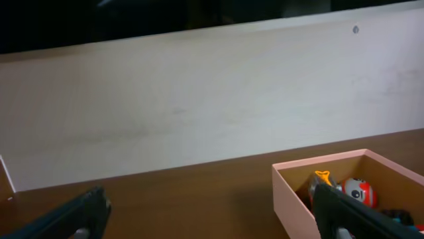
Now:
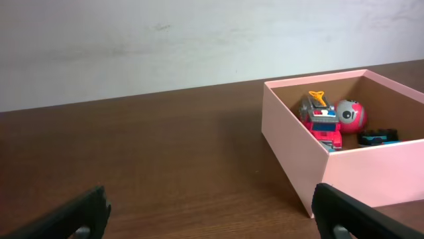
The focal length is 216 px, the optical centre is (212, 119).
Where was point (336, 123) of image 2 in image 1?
hidden
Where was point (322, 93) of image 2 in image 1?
[327, 173]
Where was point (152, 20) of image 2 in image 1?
[170, 106]
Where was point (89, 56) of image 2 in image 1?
[114, 137]
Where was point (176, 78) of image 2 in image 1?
[190, 154]
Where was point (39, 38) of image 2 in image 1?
[74, 124]
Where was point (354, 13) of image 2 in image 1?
[348, 91]
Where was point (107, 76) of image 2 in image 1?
[127, 154]
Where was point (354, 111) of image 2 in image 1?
[362, 191]
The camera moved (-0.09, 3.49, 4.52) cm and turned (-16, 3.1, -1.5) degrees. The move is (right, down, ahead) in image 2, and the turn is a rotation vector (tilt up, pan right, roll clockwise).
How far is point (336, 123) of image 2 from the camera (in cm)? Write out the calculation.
Match in image 1: hidden, so can't triangulate
Depth by eye ≈ 31.3 cm
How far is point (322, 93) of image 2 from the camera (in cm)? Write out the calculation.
Match in image 1: (327, 173)
Lens distortion: small
Without the rotation = (327, 173) rotated by (16, -3.1, 1.5) degrees = (309, 114)
Disparity in y = 114 - 93 = 21 px
Pixels from centre = 114 - 119 = -5 px
Depth = (focal length * move down - pixels from centre * move ahead) / disparity = (216 * 3.49 - (-5) * 4.52) / 21 = (753.84 - (-22.6)) / 21 = 776.44 / 21 = 37.0 cm
